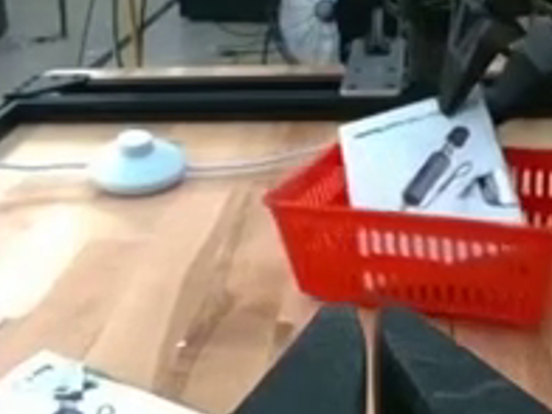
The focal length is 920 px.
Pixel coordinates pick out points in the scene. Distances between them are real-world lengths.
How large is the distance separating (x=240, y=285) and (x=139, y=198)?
150 millimetres

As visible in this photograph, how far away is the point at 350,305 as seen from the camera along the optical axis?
0.50m

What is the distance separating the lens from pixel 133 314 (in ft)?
1.65

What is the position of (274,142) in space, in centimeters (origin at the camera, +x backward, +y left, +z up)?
(-72.9, 0.1, 5.2)

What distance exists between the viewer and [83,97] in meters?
0.81

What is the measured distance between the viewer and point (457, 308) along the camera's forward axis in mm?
473

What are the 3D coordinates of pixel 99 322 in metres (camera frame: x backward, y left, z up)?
(-0.497, 0.095, -0.062)

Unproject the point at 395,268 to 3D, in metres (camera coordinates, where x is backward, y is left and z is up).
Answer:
(-0.476, -0.062, -0.032)

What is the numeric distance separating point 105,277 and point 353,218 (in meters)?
0.16

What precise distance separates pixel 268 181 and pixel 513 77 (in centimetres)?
21.0

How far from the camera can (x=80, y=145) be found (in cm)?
75.3

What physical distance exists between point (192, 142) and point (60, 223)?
0.16m

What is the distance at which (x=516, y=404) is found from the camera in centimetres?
7.8

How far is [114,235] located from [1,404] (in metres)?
0.19

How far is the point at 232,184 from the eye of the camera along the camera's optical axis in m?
0.66

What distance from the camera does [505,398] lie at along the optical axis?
0.08 meters

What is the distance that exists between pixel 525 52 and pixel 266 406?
17.66 inches

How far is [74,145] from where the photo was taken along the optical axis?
0.75 metres
